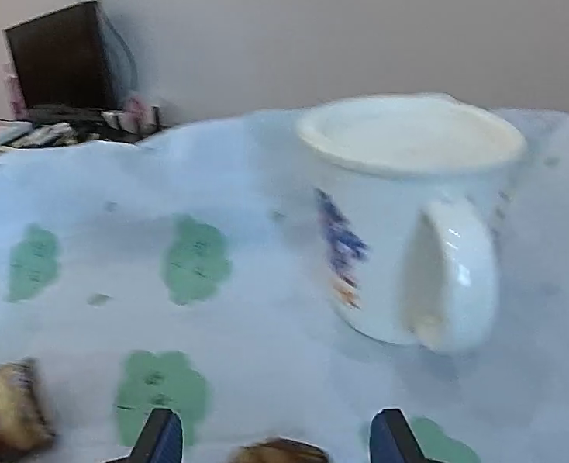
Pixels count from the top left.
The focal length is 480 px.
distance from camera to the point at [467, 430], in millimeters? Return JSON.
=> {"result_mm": 170}
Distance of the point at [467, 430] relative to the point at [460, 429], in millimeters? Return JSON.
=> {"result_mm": 3}
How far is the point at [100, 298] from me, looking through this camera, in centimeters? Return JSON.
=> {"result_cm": 26.9}
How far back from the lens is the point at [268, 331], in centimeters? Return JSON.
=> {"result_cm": 23.4}
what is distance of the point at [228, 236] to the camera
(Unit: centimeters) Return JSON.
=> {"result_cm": 29.9}
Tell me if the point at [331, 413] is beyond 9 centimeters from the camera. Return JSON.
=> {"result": true}
